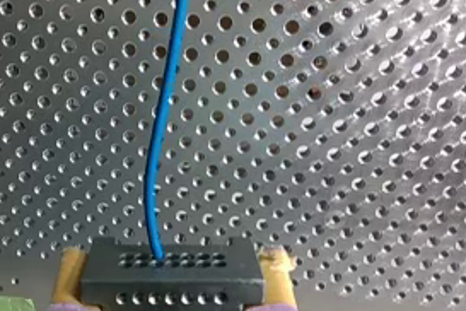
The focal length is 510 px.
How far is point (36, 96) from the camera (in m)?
0.35
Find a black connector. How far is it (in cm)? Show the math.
Position in the image: (171, 281)
Opposite edges: (81, 281), (262, 281)
Size in pixels = 262 - 81 = 181 px
Actual size ≈ 4.2 cm
Distance = focal length * actual size / size in pixels = 510 * 4.2 / 181 = 11.8 cm
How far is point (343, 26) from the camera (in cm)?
30.6
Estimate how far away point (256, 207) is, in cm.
37.1
